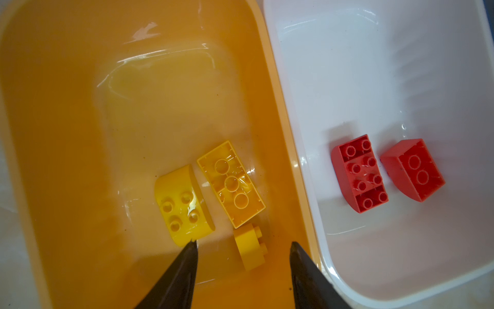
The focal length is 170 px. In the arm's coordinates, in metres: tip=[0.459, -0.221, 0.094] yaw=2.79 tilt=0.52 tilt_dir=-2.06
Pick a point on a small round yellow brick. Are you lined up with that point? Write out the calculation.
Small round yellow brick: pixel (249, 247)
Where the gripper would land: (237, 217)
Gap right in the picture ≈ 0.012 m
Gap up in the picture ≈ -0.027 m
Picture right, in the arm's axes = (cos(yaw), sin(yaw)) = (cos(2.79), sin(2.79)) = (-0.939, 0.344)
Picture up, in the arm's axes = (-sin(yaw), cos(yaw)) = (-0.344, -0.939)
Move = gap right * picture right + gap up * picture up = 0.012 * (-0.939, 0.344) + (-0.027) * (-0.344, -0.939) = (-0.002, 0.029) m
New position = tip + move = (0.459, -0.221) + (-0.002, 0.029) = (0.457, -0.192) m
Length of the move = sqrt((-0.002)^2 + 0.029^2) = 0.029 m
Lined up (within 0.02 m)? 0.029 >= 0.02, so no
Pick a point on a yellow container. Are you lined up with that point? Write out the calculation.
Yellow container: pixel (67, 134)
Where the gripper would land: (237, 217)
Gap right in the picture ≈ -0.129 m
Gap up in the picture ≈ 0.066 m
Picture right, in the arm's axes = (cos(yaw), sin(yaw)) = (cos(2.79), sin(2.79)) = (-0.939, 0.344)
Picture up, in the arm's axes = (-sin(yaw), cos(yaw)) = (-0.344, -0.939)
Move = gap right * picture right + gap up * picture up = -0.129 * (-0.939, 0.344) + 0.066 * (-0.344, -0.939) = (0.098, -0.106) m
New position = tip + move = (0.459, -0.221) + (0.098, -0.106) = (0.557, -0.327) m
Length of the move = sqrt(0.098^2 + (-0.106)^2) = 0.144 m
Lined up (within 0.02 m)? 0.144 >= 0.02, so no
